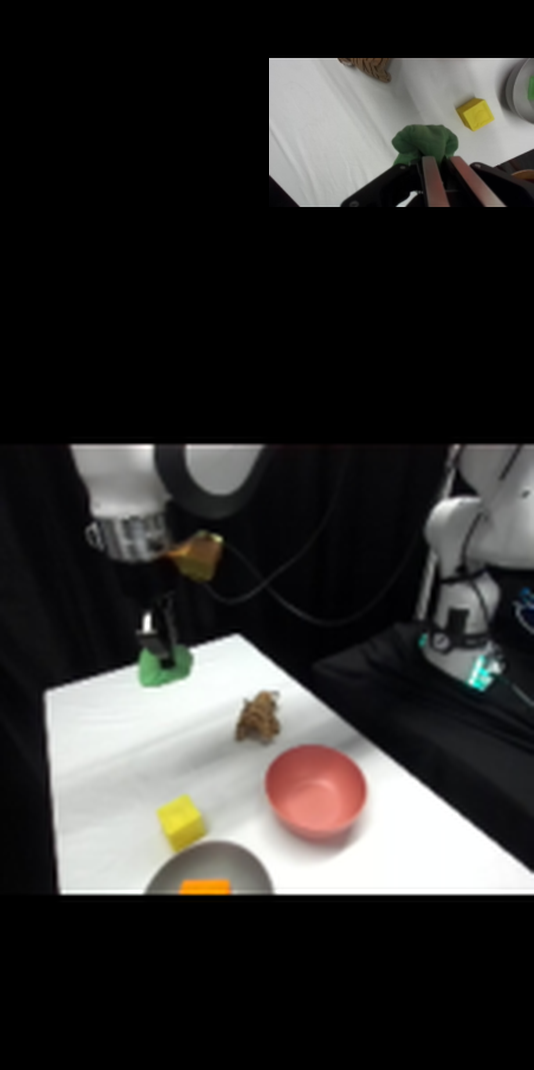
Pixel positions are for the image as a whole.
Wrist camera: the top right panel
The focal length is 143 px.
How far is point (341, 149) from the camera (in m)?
0.422
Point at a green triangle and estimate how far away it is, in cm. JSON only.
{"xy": [425, 143], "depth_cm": 13.8}
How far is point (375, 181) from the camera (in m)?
0.093
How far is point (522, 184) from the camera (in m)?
0.084
